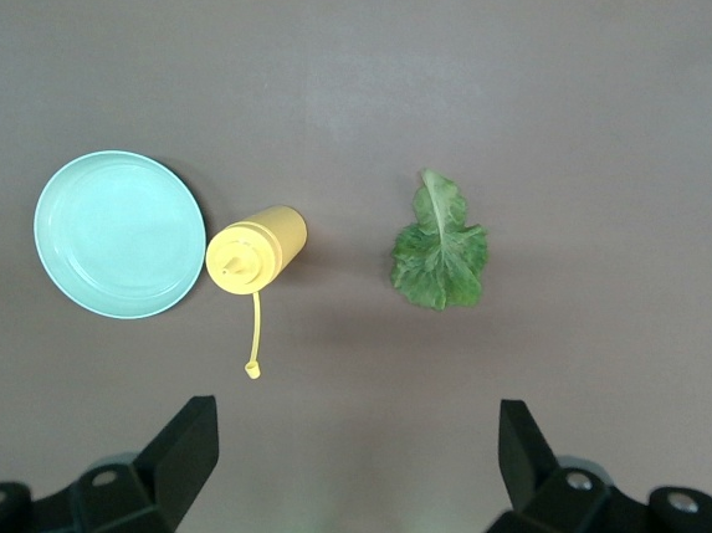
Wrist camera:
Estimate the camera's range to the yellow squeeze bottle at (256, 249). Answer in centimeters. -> 41.6 cm
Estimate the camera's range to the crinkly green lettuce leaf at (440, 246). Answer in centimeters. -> 56.6 cm
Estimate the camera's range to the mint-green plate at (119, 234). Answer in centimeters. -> 57.2 cm
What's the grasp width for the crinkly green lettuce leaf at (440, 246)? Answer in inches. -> 4.3 in
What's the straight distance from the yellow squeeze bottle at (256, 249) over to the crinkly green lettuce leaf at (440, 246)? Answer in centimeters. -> 22.9 cm
